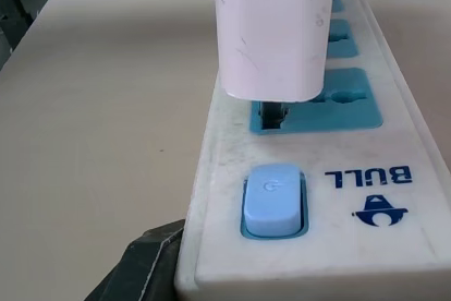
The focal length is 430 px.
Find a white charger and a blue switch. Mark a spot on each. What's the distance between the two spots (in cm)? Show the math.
White charger: at (322, 250), depth ≈ 7.4 cm
Blue switch: at (271, 208), depth ≈ 7.7 cm
Difference in the image plane ≈ 1.1 cm
Depth difference = 7.7 - 7.4 = 0.3 cm
Total distance = √(difference in the image plane² + depth difference²) = √(1.1² + 0.3²) = 1.1 cm
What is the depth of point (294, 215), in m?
0.076
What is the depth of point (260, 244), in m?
0.075
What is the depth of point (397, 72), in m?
0.122
